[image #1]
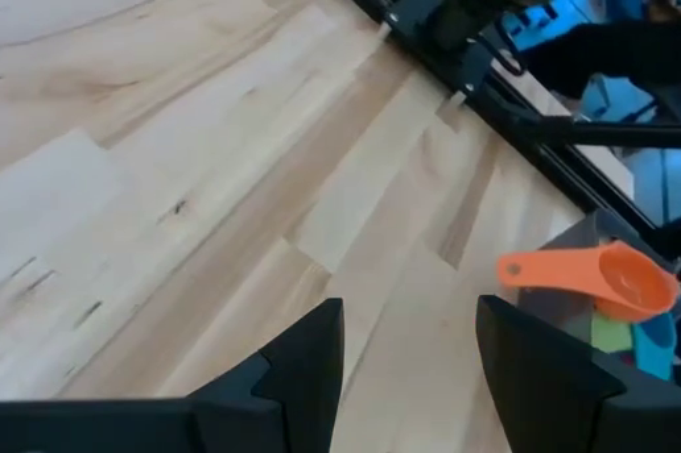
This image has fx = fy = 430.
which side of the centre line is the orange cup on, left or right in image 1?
right
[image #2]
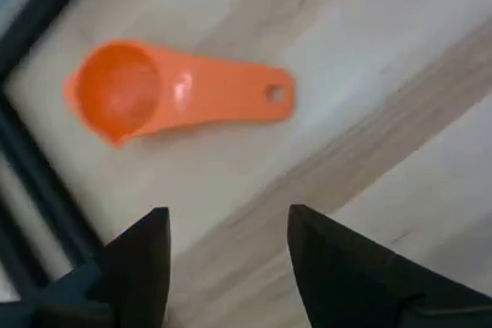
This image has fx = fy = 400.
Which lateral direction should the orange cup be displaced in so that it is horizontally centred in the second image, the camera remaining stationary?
right
